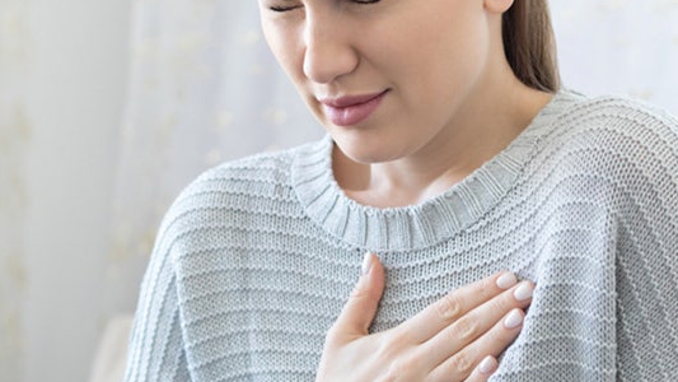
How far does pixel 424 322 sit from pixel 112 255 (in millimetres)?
1352

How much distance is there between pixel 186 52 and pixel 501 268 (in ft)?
4.43

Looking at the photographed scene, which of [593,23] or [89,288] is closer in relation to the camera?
[593,23]

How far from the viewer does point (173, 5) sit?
8.26ft

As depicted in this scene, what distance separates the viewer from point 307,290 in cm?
138

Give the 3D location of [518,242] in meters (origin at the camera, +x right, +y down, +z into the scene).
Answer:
(0.15, 0.04, 1.25)

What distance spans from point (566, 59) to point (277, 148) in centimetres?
60

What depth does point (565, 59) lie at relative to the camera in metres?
2.05

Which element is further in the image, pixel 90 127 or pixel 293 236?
pixel 90 127

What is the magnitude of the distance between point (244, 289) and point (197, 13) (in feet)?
3.85

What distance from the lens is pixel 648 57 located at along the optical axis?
1984 millimetres

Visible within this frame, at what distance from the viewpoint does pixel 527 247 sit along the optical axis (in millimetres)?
1248

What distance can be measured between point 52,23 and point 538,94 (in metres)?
1.43

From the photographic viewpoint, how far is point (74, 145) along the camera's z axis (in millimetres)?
2625

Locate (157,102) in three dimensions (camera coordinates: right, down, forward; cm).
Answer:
(-31, -15, 253)

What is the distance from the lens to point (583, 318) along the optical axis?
119cm

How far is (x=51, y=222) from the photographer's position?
260 cm

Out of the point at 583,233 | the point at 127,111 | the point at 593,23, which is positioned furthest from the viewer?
the point at 127,111

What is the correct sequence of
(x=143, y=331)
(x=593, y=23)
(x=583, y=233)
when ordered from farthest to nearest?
(x=593, y=23) > (x=143, y=331) > (x=583, y=233)

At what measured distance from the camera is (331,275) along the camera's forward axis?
137cm

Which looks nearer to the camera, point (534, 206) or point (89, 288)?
point (534, 206)

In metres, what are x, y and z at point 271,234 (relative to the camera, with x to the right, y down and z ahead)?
(-0.06, 0.04, 1.42)

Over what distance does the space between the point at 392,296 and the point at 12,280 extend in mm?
1337
